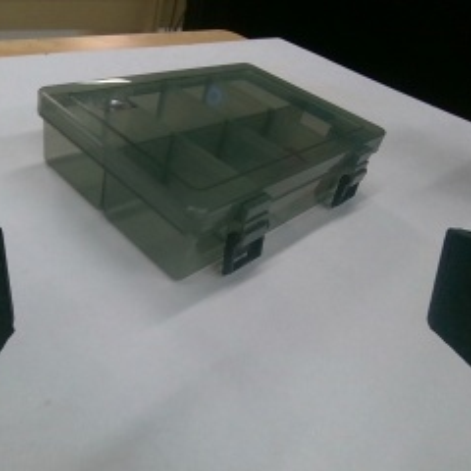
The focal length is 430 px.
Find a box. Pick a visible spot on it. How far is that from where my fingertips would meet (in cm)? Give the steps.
Where the fingertips would meet: at (212, 243), depth ≈ 11.2 cm
Box: at (201, 152), depth ≈ 23.1 cm
Ahead = object depth − fingertip depth = 23.1 − 11.2 = 11.9 cm
Right of the fingertips ≈ 0.5 cm
Down from the fingertips ≈ -4.7 cm
Straight-line distance = √(ahead² + right² + down²) = √(11.9² + 0.5² + (-4.7)²) = 12.8 cm
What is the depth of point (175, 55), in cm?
49.0
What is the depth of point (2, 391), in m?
0.153
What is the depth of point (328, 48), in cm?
118.1
